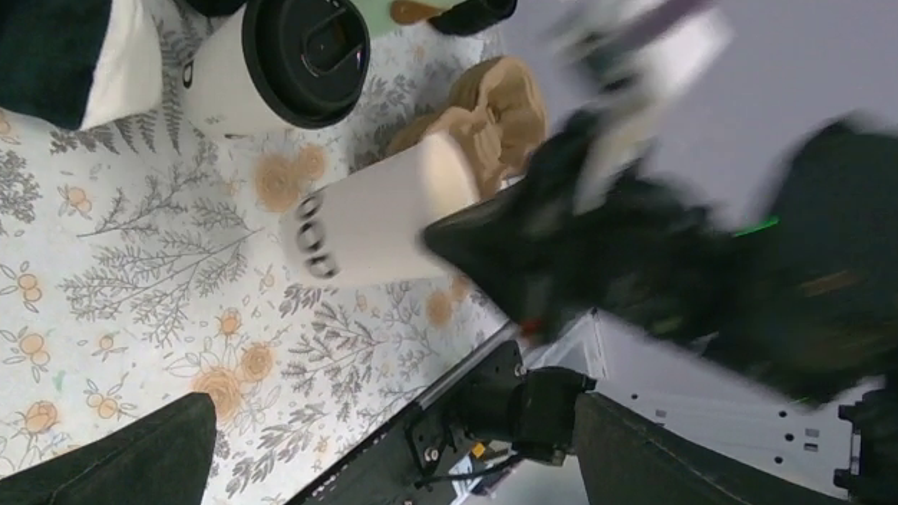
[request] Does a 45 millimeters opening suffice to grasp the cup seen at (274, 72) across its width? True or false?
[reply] False
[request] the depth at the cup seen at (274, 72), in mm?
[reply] 350
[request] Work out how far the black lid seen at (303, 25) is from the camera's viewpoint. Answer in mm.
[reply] 354
